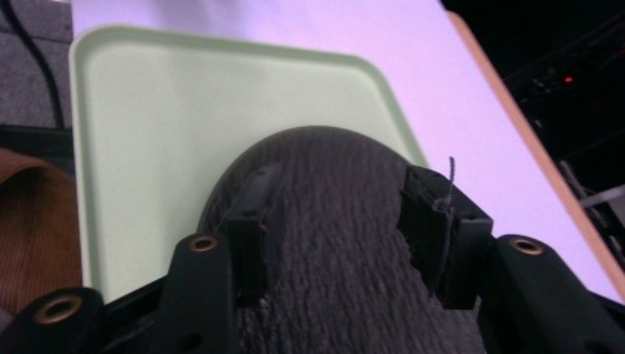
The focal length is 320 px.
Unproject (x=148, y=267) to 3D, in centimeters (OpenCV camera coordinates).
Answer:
(-8.8, 4.9, 17.2)

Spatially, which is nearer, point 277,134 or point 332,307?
point 332,307

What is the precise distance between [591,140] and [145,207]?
1862mm

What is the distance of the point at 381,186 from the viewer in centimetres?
25.7

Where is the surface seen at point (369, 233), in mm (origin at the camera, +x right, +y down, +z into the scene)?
(42, 42, 233)

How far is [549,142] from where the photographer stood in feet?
5.275

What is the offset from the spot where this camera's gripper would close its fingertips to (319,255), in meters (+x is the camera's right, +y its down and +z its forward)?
(-0.004, 0.045, 0.097)

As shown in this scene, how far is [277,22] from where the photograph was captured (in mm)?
324

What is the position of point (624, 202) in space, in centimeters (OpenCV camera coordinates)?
(134.8, 11.3, 137.6)

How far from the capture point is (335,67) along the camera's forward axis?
32.6 centimetres

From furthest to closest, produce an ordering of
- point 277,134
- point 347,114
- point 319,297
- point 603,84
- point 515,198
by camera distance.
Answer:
point 603,84, point 515,198, point 347,114, point 277,134, point 319,297

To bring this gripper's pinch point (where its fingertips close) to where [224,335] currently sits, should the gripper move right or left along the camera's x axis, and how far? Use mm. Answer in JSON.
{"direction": "left", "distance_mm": 22}

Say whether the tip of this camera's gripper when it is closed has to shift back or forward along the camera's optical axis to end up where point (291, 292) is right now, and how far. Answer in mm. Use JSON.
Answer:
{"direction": "forward", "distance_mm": 78}

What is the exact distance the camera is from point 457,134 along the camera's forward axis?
379 mm

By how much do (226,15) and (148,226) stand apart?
0.692 feet

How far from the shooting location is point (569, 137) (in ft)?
5.022

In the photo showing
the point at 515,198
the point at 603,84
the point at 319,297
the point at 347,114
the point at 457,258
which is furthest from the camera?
the point at 603,84

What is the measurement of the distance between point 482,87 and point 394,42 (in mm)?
164

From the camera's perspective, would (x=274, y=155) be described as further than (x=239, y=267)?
Yes

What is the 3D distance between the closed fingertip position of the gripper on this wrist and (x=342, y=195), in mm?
126

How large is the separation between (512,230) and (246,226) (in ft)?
1.162

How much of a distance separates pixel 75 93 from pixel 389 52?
333 millimetres

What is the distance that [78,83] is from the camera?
7.74 inches

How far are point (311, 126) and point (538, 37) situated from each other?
5.287 feet

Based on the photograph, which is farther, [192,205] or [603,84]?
[603,84]

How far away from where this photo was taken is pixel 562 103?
1614 millimetres

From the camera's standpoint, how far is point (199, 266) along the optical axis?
63 millimetres
